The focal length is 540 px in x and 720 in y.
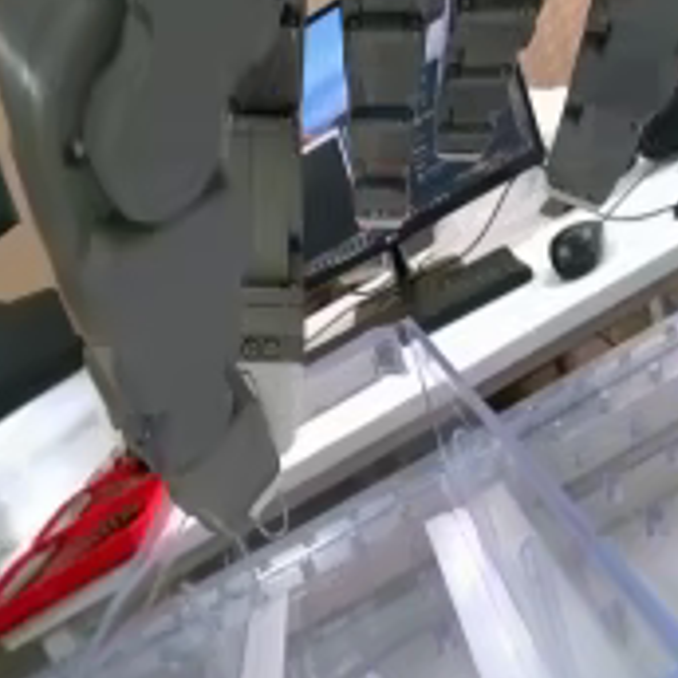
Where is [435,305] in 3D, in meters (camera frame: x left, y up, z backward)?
(-0.133, 0.035, -0.745)

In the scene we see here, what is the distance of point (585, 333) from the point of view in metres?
0.561

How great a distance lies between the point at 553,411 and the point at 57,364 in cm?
103.3

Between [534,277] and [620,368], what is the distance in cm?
45.5

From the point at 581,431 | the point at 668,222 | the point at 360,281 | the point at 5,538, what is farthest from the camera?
the point at 360,281

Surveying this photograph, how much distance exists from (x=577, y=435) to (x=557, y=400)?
3.1 centimetres

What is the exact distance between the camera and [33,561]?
648 millimetres

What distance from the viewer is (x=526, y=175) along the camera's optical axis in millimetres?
1023

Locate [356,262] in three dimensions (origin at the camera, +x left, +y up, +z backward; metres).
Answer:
(-0.030, 0.098, -0.922)

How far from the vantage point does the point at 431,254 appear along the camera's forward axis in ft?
3.477

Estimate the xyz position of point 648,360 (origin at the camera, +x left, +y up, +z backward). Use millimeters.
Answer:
(-148, -8, -254)

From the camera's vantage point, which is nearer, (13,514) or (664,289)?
(664,289)

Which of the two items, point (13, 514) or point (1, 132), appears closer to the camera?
point (13, 514)

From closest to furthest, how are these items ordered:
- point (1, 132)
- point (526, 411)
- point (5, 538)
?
1. point (526, 411)
2. point (5, 538)
3. point (1, 132)

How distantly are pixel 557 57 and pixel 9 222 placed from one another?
2.235 m

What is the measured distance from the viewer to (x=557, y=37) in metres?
2.357

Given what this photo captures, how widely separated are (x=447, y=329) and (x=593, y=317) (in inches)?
7.37

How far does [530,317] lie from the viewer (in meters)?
0.589

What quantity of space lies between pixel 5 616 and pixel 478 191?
2.526ft

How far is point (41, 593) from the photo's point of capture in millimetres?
550

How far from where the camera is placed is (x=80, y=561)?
55.4 cm

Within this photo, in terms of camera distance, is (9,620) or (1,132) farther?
(1,132)

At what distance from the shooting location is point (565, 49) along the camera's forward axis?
2.364 metres
